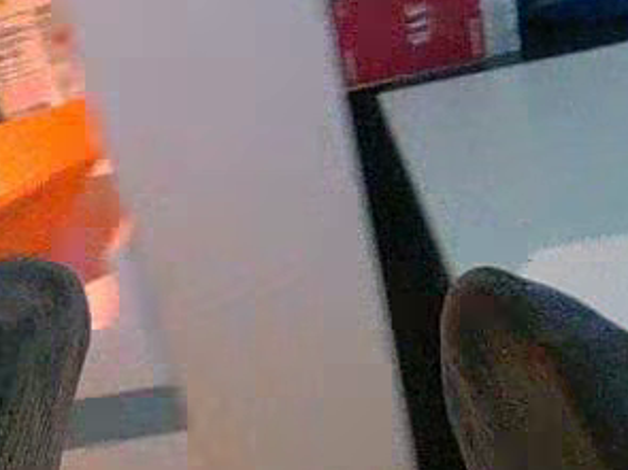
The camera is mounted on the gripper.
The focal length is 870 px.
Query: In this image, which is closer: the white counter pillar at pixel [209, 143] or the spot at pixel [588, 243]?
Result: The white counter pillar at pixel [209, 143].
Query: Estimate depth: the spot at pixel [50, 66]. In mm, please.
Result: ~648mm.
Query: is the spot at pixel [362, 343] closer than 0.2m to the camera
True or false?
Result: False.
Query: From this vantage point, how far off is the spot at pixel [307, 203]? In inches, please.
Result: ~13.1in.
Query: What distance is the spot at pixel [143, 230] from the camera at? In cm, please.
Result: ~33.8cm.
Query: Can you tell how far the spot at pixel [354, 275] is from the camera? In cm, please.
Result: ~34.6cm.
